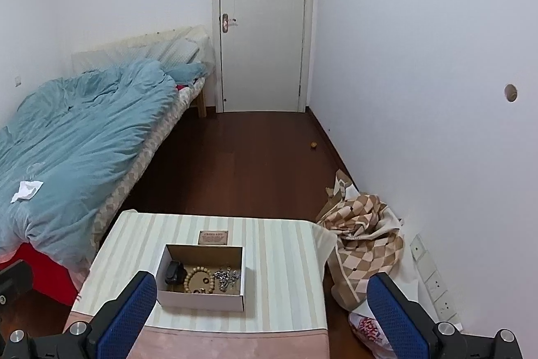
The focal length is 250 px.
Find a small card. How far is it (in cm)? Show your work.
Pixel: (215, 237)
Opposite edges: (198, 237), (227, 237)
Size in the image = 227 − 198 = 29 px
Real size ≈ 7.7 cm
Distance = focal length × real size / size in the image = 250 × 7.7 / 29 = 66.4 cm
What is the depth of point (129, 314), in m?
0.08
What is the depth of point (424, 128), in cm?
76.3
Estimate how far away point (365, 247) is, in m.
0.93
